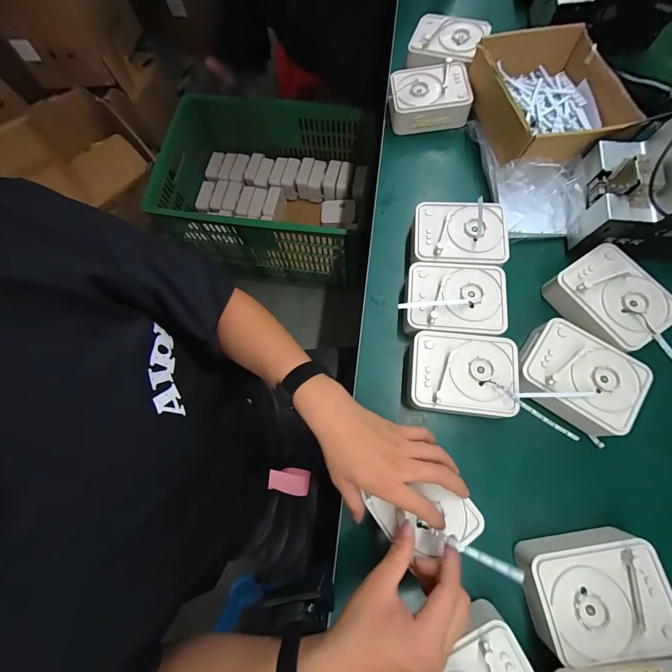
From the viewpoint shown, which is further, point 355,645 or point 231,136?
point 231,136

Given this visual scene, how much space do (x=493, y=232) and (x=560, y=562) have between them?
1.292 ft

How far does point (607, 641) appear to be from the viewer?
298 mm

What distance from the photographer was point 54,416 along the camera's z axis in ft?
0.608

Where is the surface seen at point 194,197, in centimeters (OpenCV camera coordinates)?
(-52.4, -51.5, 115.6)

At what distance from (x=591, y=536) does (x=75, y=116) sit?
79.30 inches

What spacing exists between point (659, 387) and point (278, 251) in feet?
3.200

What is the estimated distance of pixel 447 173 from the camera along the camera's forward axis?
20.33 inches

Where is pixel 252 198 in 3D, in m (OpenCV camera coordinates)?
(-0.308, -0.508, 1.146)

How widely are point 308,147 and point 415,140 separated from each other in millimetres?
742

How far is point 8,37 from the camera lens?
1.124 m

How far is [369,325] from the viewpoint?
458 millimetres

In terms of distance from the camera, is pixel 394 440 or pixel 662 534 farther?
pixel 662 534

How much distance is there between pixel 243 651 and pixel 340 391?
278mm

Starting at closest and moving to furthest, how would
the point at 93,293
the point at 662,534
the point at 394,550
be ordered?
the point at 93,293 → the point at 394,550 → the point at 662,534

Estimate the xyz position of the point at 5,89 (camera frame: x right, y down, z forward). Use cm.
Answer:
(-128.3, -95.6, 120.6)

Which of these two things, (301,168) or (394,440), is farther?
(301,168)

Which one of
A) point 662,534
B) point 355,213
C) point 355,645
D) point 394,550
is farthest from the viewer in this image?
point 355,213

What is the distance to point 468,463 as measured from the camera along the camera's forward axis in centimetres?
40.3

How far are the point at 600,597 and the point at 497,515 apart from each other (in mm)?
105

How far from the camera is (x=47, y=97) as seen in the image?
1.245m

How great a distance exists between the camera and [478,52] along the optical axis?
1.600ft

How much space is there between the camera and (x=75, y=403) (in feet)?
0.632
